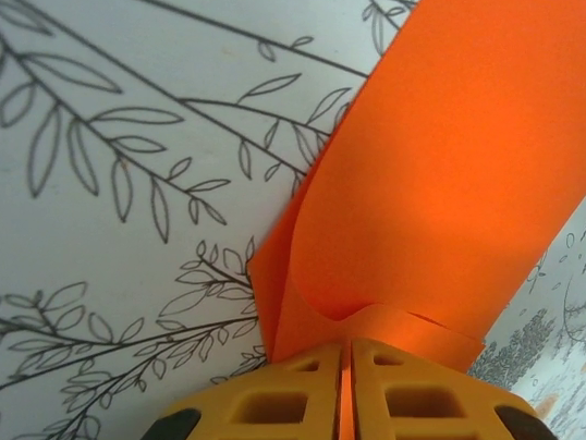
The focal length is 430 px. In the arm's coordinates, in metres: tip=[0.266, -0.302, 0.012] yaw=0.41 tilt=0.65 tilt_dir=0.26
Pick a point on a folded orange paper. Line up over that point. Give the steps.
Folded orange paper: pixel (484, 158)
Where the gripper would land: (339, 354)
Offset right in the picture ≈ 0.039 m
Offset up in the picture ≈ 0.037 m
Picture right, in the arm's axes = (cos(yaw), sin(yaw)) = (cos(0.41), sin(0.41)) = (0.917, 0.399)
Picture up, in the arm's axes = (-sin(yaw), cos(yaw)) = (-0.399, 0.917)
Move = offset right · picture right + offset up · picture up = 0.039 · (0.917, 0.399) + 0.037 · (-0.399, 0.917) = (0.021, 0.049) m
Goal = tip + move = (0.266, -0.302) + (0.021, 0.049) = (0.287, -0.253) m
Distance to move = √(0.021² + 0.049²) = 0.053 m
Lined up to begin with (within 0.02 m)? 0.053 ≥ 0.02, so no
